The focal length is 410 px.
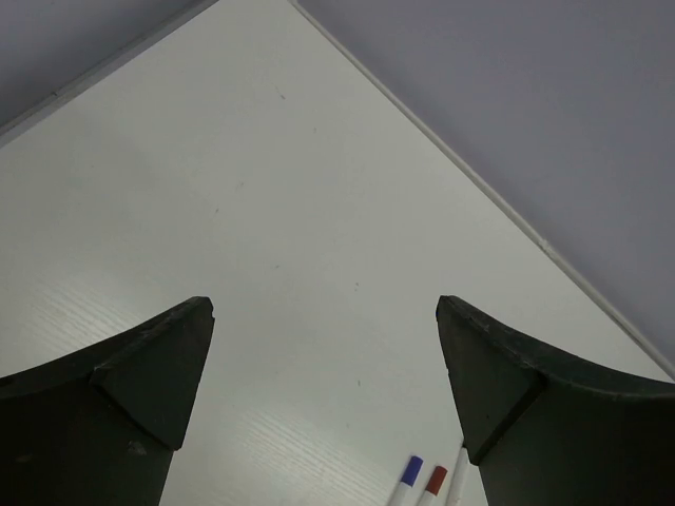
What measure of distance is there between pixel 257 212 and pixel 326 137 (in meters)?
0.144

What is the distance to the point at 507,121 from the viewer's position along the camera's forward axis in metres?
0.561

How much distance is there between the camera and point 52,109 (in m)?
0.366

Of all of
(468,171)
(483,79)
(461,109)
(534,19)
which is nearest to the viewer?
(534,19)

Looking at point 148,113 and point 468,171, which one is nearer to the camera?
point 148,113

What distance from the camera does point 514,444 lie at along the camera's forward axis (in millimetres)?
86

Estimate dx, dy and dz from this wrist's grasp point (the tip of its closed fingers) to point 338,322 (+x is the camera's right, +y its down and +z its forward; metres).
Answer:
(0.003, 0.051, 0.290)

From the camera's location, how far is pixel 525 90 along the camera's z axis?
1.696ft

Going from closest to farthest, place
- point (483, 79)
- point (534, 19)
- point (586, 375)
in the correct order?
point (586, 375) < point (534, 19) < point (483, 79)

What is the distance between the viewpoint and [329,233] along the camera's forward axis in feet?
1.537

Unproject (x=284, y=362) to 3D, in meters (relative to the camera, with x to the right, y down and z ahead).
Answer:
(-0.054, 0.100, 0.399)

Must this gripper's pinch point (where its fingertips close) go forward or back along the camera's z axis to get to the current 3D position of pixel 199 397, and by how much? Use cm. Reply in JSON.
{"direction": "forward", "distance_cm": 20.3}

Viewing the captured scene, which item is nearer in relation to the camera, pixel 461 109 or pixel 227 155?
pixel 227 155

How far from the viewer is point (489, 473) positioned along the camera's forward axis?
3.94 inches

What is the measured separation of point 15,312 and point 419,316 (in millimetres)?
390

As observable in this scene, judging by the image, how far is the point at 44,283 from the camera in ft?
1.057

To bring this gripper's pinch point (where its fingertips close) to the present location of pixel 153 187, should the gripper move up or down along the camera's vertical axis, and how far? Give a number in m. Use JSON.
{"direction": "up", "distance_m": 0.084}

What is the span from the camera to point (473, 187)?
61.9cm

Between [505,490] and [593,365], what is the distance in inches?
1.37

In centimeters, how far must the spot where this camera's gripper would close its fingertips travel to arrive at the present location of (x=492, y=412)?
7.0

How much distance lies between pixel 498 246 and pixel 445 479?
0.328 meters

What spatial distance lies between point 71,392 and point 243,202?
0.368 metres

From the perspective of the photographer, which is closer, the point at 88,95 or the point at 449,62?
the point at 88,95

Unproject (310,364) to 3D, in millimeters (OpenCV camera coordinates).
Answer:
(-30, 105, 411)

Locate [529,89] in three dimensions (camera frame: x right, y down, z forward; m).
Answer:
(0.238, -0.214, 0.514)

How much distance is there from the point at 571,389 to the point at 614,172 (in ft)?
1.948

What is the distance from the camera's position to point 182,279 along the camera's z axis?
1.229 ft
